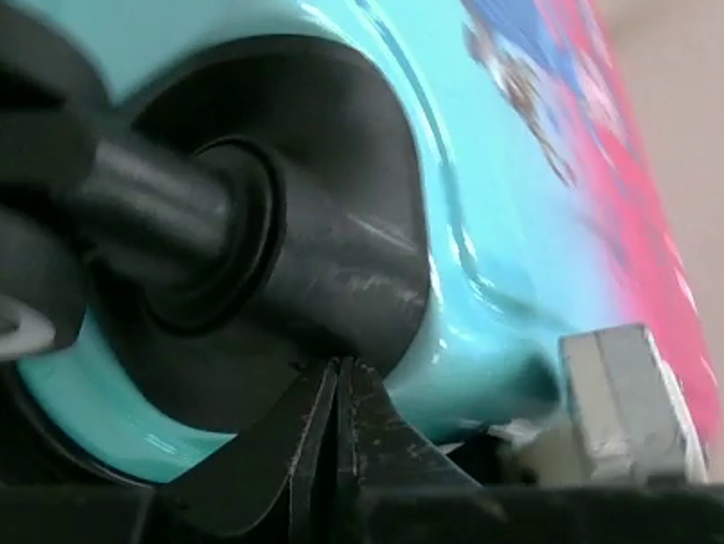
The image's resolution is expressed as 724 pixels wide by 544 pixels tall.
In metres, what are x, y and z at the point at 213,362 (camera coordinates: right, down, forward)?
(-0.030, 0.018, 0.144)

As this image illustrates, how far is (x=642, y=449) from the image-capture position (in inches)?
6.50

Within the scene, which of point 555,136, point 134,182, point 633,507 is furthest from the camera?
point 555,136

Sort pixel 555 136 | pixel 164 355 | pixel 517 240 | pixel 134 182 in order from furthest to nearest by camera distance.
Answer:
pixel 555 136, pixel 517 240, pixel 164 355, pixel 134 182

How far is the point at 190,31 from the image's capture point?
156 mm

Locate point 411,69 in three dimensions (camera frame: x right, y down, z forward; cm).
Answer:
(1.2, -5.2, 18.5)

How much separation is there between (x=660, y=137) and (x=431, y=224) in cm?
81.8

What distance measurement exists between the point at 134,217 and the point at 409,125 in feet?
0.25

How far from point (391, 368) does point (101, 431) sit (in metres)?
0.07

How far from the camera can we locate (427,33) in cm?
20.1

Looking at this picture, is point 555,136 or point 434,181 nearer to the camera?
point 434,181

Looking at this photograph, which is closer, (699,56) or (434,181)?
(434,181)

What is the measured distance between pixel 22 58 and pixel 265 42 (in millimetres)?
54

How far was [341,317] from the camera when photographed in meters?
0.14

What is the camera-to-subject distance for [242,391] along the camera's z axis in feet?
0.48

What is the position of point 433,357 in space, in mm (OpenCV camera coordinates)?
(16, 20, 165)

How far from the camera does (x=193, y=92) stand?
0.501ft

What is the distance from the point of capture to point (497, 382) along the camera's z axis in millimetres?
187

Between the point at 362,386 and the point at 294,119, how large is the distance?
62 millimetres

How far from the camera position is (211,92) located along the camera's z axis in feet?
0.50

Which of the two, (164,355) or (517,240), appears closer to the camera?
(164,355)

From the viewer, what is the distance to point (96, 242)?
0.394 feet
